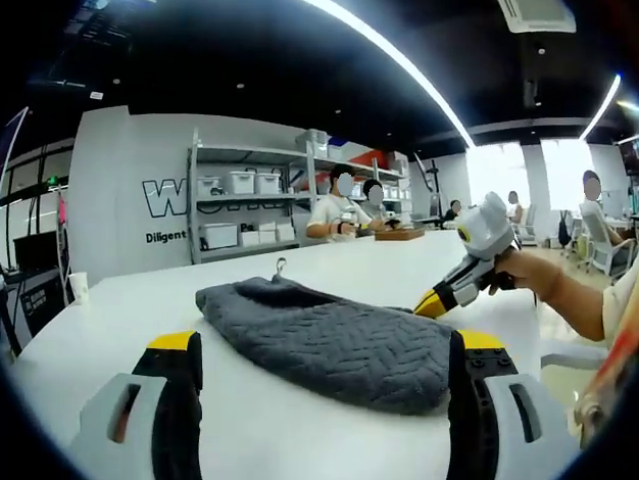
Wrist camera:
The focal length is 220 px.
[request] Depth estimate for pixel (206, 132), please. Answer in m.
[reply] 2.40 metres
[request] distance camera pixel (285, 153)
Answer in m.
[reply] 2.58 metres
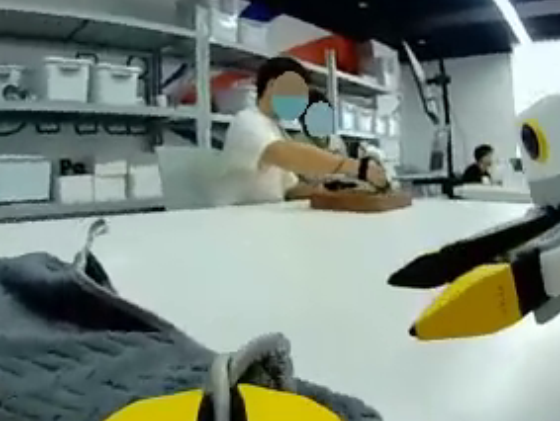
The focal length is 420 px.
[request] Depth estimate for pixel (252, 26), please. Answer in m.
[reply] 3.11 metres
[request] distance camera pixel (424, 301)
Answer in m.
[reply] 0.40 metres
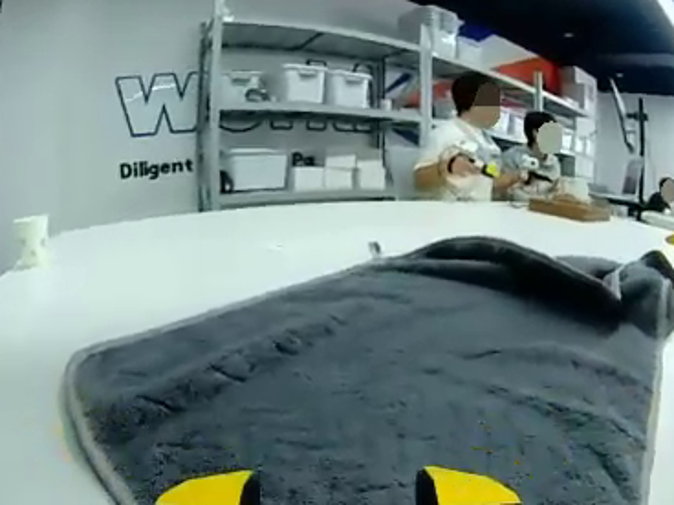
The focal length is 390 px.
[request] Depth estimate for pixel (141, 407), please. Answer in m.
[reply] 0.17 metres
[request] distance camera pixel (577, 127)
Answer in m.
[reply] 4.32 metres
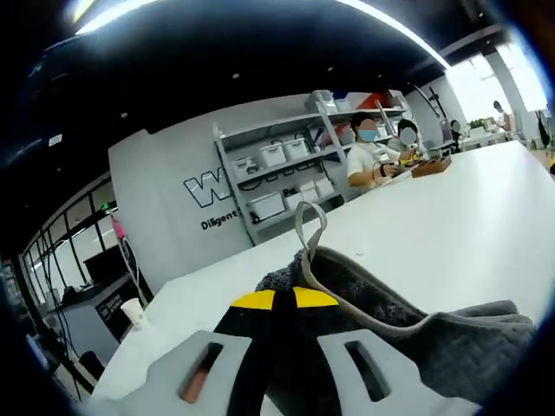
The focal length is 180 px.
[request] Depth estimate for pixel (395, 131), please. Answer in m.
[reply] 3.00 metres
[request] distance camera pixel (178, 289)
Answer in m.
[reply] 0.61 metres
